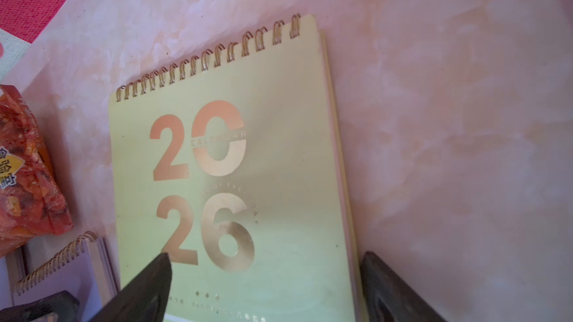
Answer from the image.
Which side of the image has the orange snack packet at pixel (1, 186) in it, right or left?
left

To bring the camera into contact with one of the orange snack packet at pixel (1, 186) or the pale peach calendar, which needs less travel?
the pale peach calendar

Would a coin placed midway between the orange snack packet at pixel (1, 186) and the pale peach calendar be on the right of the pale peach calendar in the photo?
no

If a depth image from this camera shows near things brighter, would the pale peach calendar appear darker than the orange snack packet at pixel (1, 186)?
no

